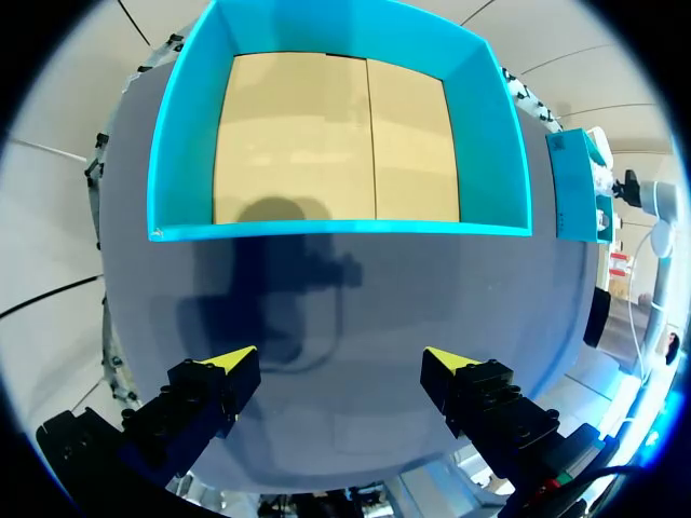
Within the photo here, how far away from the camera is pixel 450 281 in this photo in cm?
34.3

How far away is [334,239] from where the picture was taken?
29.4 centimetres

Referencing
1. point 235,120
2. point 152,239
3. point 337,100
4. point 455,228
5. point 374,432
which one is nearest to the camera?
point 152,239

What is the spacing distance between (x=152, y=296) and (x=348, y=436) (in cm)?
42.2

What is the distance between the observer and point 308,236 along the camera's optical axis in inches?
11.28

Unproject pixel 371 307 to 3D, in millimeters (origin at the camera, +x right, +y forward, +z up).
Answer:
(40, 319, -61)

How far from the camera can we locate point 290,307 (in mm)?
294

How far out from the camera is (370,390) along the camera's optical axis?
1.120ft

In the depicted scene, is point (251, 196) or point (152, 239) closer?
point (152, 239)

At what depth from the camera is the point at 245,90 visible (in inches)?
9.14

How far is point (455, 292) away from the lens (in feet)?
1.143

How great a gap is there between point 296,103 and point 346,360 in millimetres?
380

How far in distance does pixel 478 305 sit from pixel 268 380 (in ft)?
1.263

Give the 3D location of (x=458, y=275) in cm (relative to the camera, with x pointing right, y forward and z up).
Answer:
(19.0, 34.5, -2.0)

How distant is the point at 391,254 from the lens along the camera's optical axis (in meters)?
0.314

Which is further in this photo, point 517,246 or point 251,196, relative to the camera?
point 517,246

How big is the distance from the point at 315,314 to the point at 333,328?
3.3 centimetres

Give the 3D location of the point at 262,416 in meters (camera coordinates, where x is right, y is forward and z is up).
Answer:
(-0.138, 0.310, -0.260)

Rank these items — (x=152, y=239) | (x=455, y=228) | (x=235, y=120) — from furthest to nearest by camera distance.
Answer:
(x=235, y=120)
(x=455, y=228)
(x=152, y=239)

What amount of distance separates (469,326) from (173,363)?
0.520 metres

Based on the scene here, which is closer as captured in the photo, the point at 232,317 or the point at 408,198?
the point at 232,317

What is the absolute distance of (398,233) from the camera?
31.2 cm
